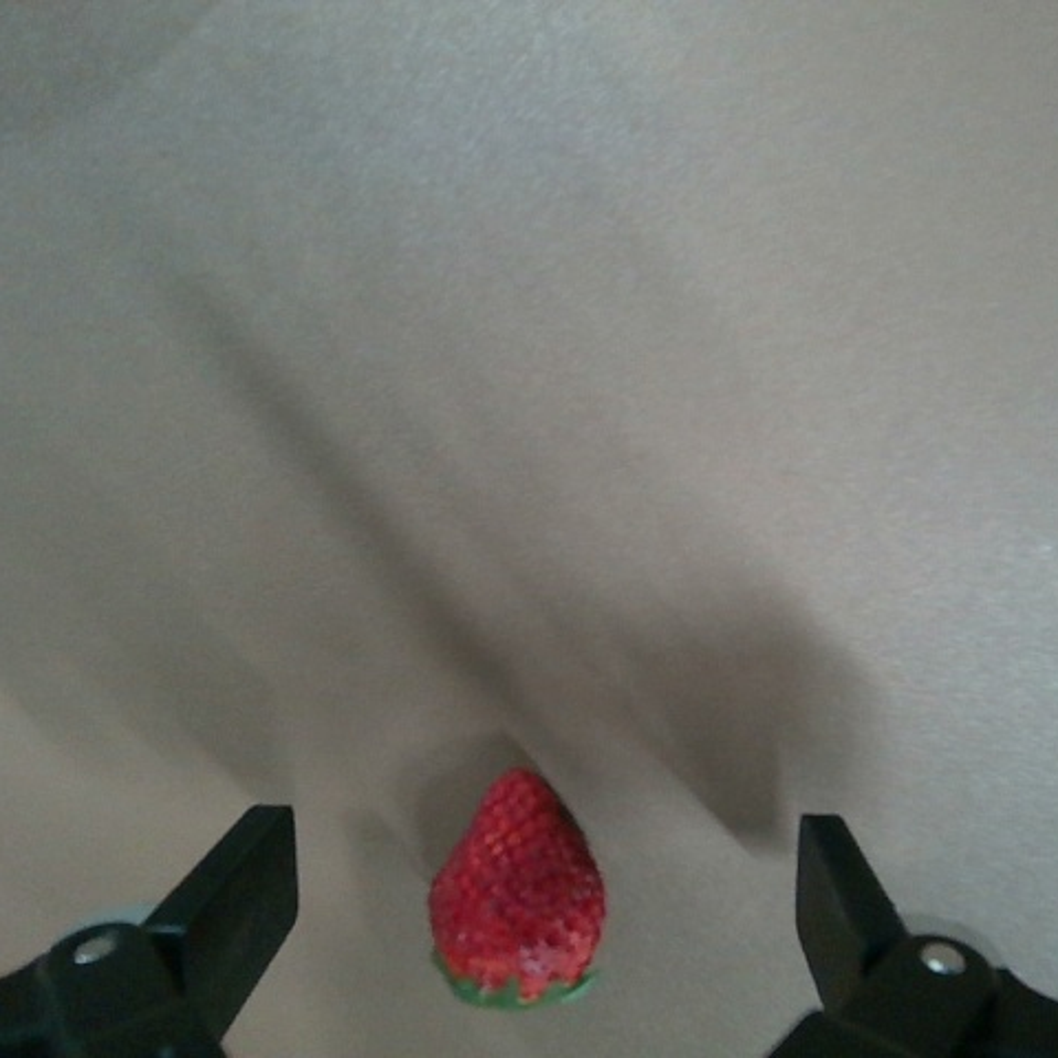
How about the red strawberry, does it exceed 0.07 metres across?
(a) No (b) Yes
(a) No
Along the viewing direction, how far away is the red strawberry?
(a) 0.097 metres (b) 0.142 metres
(b) 0.142 metres
